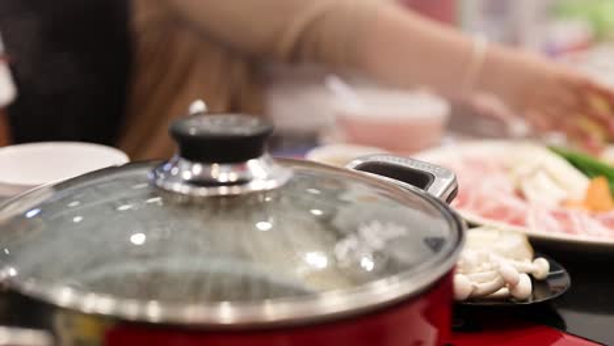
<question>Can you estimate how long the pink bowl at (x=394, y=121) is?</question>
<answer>about 107 mm</answer>
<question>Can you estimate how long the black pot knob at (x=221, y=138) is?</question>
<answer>about 54 mm</answer>
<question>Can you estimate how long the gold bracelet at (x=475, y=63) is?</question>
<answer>about 69 mm</answer>
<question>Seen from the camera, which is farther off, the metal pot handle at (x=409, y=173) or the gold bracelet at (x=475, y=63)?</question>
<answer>the gold bracelet</answer>
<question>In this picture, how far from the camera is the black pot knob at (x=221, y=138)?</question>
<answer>about 660 mm</answer>
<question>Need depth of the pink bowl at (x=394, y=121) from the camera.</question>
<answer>about 1127 mm</answer>
